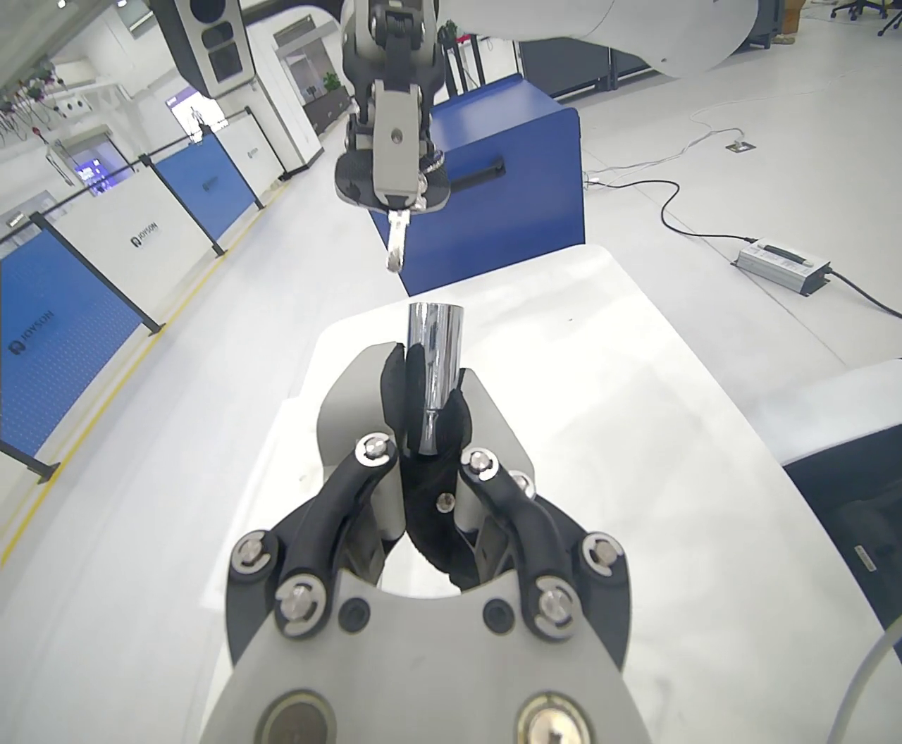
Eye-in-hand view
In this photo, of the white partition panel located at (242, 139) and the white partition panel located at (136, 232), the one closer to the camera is the white partition panel located at (136, 232).
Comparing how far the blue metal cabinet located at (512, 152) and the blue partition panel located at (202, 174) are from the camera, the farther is the blue partition panel.
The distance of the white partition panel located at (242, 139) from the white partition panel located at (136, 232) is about 104.4 inches.
